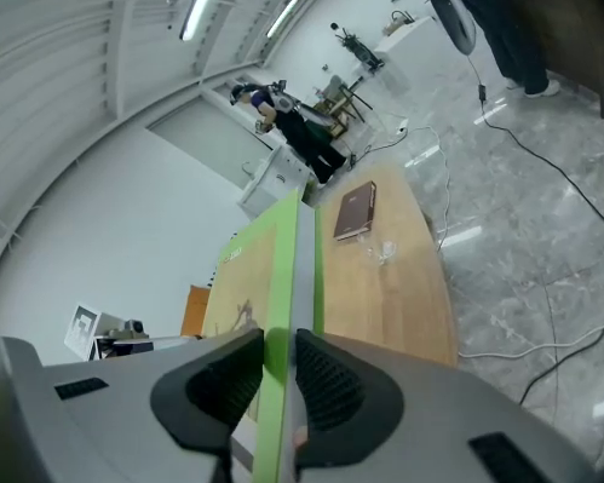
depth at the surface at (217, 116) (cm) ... 285.5
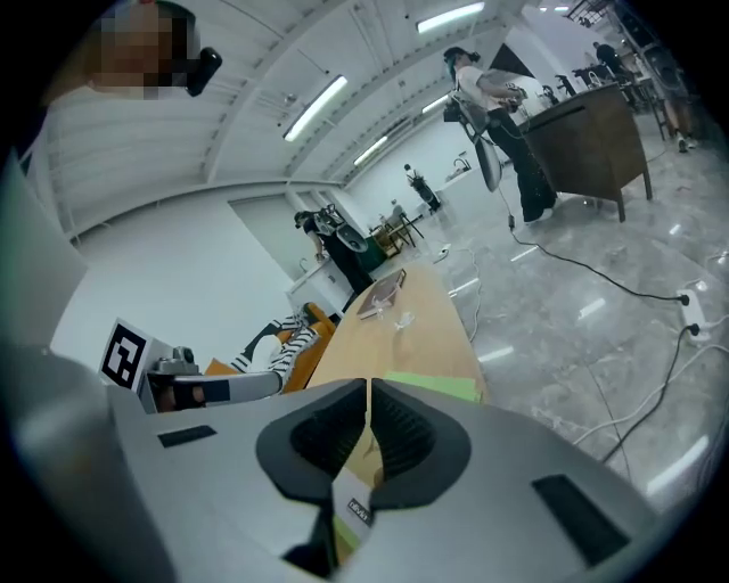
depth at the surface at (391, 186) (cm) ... 510.9
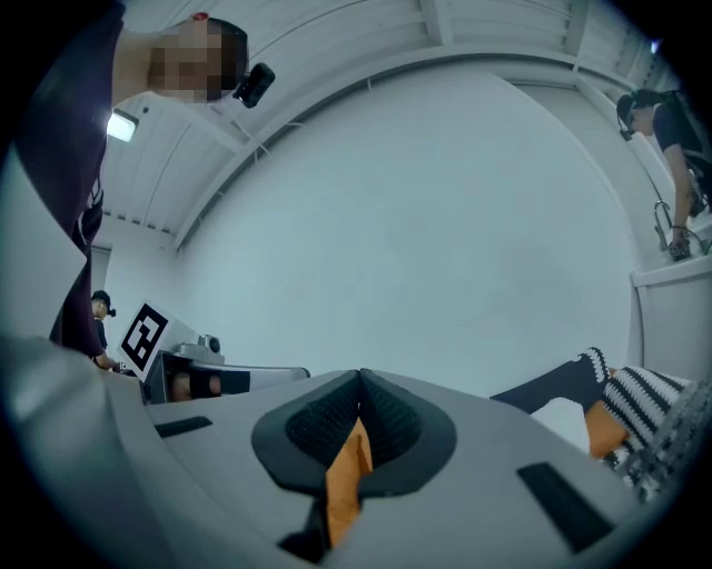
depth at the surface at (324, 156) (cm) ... 92.0
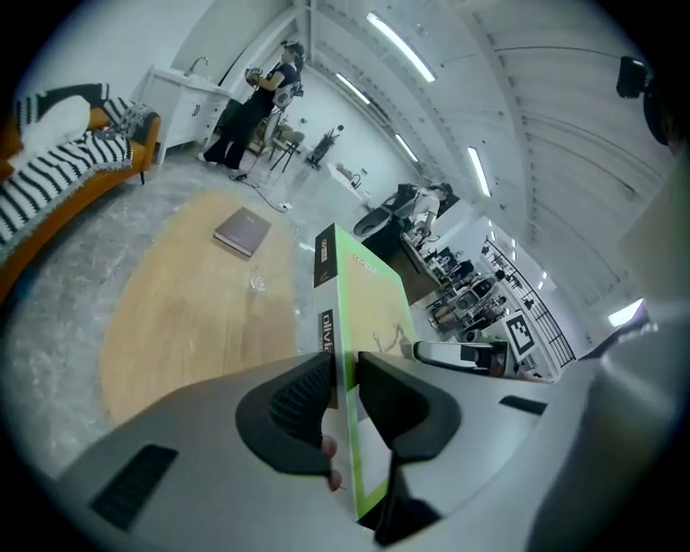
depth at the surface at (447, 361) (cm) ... 16.3
